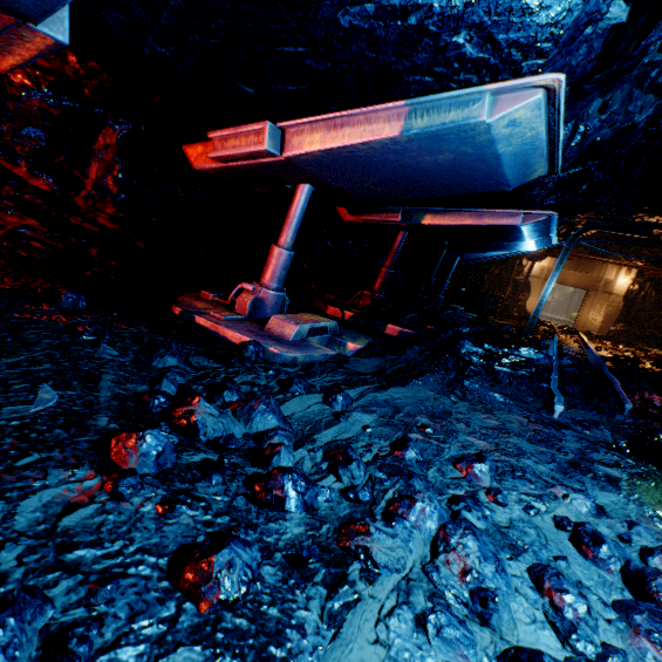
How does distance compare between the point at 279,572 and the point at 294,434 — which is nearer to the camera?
the point at 279,572

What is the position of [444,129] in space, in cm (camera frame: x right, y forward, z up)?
(72, 240, 129)

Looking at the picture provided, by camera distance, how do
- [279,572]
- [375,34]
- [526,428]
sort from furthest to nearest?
[526,428] → [375,34] → [279,572]

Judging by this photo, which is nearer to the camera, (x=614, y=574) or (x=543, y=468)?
(x=614, y=574)

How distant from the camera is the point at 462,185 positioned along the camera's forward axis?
3597 mm

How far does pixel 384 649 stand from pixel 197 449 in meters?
1.09

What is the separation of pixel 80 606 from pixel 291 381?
5.99 ft

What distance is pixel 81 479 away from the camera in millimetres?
1292

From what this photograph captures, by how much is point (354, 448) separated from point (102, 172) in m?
4.28

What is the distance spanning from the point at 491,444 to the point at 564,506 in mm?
619

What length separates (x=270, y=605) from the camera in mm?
1095

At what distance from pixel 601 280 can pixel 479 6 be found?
2292 cm

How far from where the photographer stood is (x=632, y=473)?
9.64 feet

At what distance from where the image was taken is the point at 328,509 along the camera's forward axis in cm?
163

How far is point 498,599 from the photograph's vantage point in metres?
1.34

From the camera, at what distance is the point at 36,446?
1.36m

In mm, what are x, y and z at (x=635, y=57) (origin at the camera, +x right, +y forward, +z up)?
(2658, 3293, 2383)

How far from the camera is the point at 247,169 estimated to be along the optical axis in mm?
3429

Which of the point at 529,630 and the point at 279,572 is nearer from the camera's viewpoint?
the point at 279,572

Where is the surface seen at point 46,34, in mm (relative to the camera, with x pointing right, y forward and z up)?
(-1263, 1650, 1314)

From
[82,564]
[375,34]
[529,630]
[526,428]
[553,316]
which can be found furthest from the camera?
[553,316]

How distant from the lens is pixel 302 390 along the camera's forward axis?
268 cm

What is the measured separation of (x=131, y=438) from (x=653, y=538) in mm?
2752
